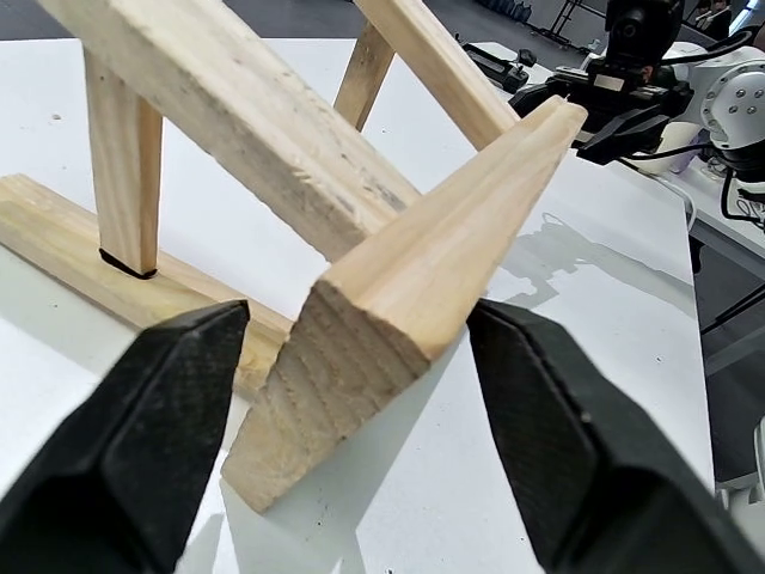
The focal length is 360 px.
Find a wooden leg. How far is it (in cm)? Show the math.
Pixel: (373, 54)
Endpoints: (347, 69), (381, 84)
Apparent span = √((381 - 347)² + (84 - 69)²) = 37 px
True span ≈ 2.4 cm
Distance = focal length · true span / apparent span = 360 · 2.4 / 37 = 23.4 cm
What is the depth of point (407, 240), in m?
0.083
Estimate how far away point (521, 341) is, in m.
0.075
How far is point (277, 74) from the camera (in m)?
0.109
